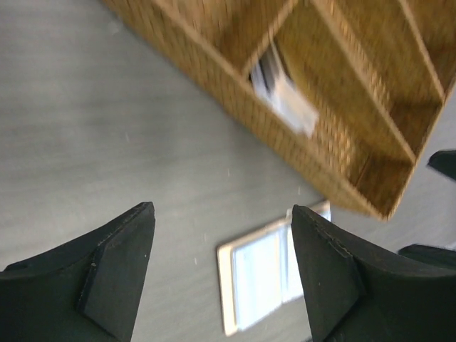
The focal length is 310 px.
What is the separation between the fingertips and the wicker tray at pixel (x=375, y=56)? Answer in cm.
30.4 cm
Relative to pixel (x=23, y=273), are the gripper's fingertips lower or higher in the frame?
higher
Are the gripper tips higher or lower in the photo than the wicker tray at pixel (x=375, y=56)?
lower
